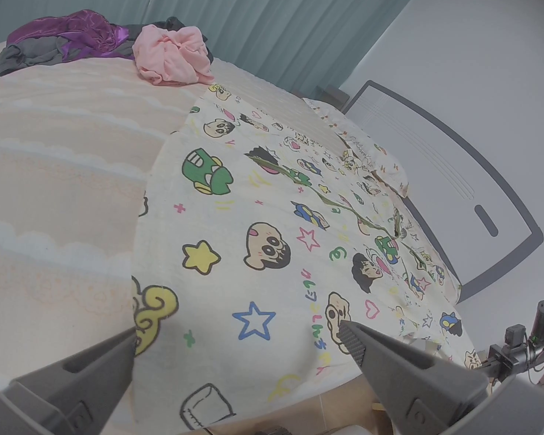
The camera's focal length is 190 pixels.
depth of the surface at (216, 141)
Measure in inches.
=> Somewhere near 8.3 in.
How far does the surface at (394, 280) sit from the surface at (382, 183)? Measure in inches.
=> Best guess: 26.9 in.
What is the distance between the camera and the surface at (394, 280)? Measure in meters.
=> Somewhere near 0.244 m.
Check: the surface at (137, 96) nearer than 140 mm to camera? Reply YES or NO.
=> NO.
